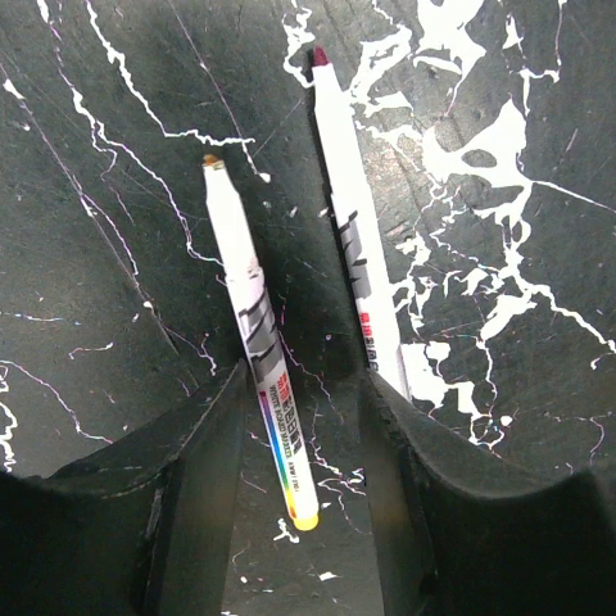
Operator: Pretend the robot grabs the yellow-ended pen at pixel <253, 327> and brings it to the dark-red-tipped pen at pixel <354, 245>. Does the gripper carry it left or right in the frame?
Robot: Right.
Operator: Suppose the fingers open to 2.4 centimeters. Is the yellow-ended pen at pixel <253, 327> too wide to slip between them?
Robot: Nope.
